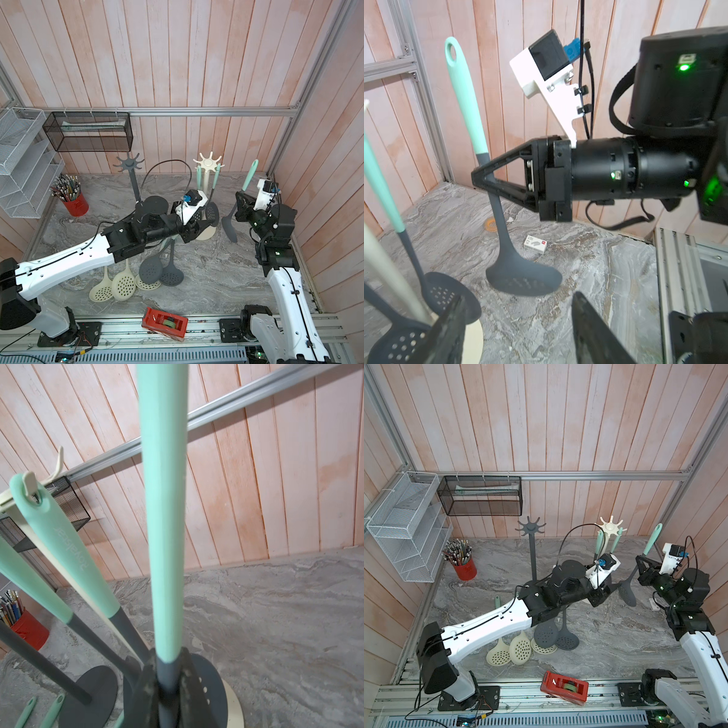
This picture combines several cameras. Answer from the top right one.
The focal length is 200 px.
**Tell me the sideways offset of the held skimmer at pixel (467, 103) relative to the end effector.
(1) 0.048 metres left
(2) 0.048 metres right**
1

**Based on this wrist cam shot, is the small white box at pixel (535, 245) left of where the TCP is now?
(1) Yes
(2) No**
2

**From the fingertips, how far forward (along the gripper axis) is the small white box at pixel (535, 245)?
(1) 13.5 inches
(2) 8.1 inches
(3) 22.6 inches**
1

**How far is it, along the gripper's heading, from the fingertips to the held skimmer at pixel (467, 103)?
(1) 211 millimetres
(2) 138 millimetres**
2

